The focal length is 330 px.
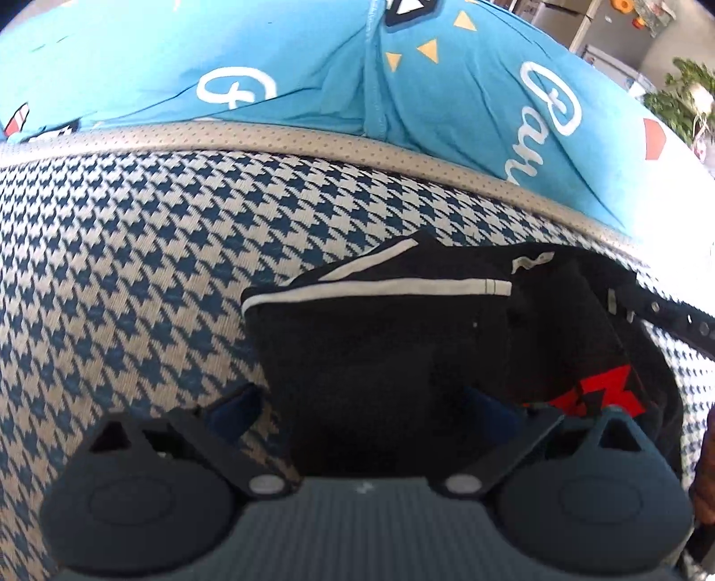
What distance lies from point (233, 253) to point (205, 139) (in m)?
0.133

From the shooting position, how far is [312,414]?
0.126 metres

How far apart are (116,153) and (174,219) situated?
0.135m

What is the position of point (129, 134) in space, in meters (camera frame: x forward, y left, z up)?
(0.222, 0.220, 0.163)

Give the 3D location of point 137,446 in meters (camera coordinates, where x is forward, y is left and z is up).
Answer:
(0.061, 0.054, -0.033)

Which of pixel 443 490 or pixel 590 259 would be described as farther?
pixel 590 259

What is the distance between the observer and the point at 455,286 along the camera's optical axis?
0.529ft

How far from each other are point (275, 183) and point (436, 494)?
9.01 inches

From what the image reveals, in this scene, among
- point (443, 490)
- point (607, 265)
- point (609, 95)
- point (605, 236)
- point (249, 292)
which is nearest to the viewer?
point (443, 490)

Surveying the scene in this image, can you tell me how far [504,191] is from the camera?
0.287 meters

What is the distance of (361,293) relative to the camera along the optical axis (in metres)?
0.151

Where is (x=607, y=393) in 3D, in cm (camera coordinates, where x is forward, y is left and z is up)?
(15.2, -14.2, -4.9)

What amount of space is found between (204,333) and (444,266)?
0.436ft

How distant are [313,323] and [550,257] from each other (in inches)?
6.94

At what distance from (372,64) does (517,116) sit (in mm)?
143

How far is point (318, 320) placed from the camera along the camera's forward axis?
0.146m

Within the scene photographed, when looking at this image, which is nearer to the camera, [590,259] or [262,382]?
[262,382]

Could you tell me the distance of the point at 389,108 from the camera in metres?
0.251

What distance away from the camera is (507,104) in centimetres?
24.6

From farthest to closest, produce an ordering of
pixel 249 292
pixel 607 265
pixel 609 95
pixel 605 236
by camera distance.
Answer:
pixel 605 236 > pixel 609 95 > pixel 607 265 > pixel 249 292

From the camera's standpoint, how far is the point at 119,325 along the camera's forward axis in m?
0.151

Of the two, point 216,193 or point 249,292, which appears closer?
point 249,292

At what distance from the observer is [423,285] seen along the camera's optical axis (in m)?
0.158
